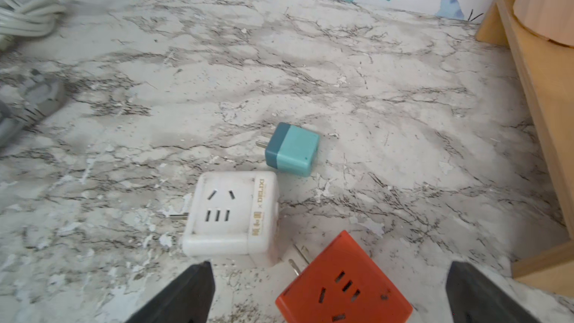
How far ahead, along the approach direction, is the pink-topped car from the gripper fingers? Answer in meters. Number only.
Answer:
not in view
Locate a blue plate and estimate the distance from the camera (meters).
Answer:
not in frame
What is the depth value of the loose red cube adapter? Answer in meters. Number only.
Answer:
0.146
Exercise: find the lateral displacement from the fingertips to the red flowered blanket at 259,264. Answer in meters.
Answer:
no red flowered blanket in this image
